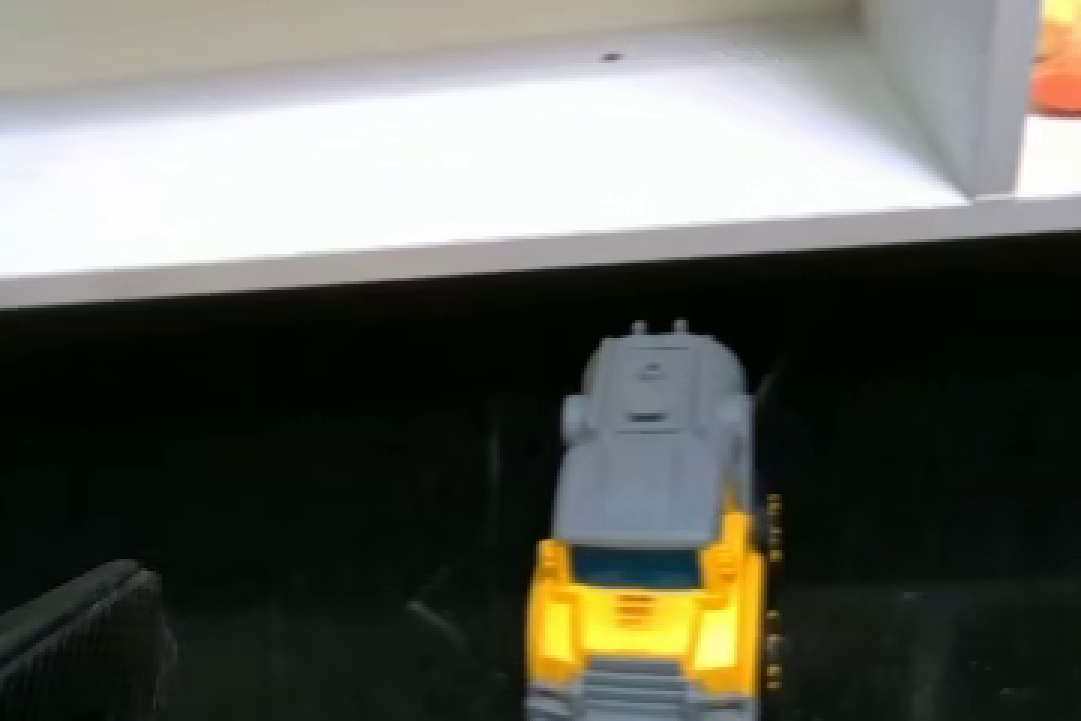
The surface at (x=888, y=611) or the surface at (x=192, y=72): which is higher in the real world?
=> the surface at (x=192, y=72)
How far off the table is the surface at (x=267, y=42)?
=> approximately 114mm
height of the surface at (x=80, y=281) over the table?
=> approximately 95mm
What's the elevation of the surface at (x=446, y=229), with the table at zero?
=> approximately 98mm
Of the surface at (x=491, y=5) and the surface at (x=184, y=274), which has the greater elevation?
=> the surface at (x=491, y=5)
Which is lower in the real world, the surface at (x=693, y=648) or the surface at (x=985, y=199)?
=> the surface at (x=693, y=648)
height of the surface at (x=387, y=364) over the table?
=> approximately 0mm
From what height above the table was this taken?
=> approximately 234mm
